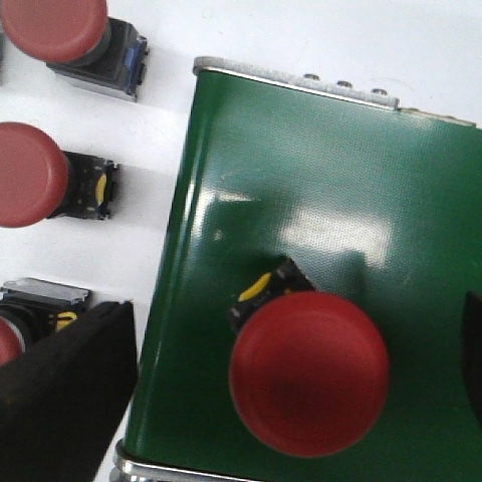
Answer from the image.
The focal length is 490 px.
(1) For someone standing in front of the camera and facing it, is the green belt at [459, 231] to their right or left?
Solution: left
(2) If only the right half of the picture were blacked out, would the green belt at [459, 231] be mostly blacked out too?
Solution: yes
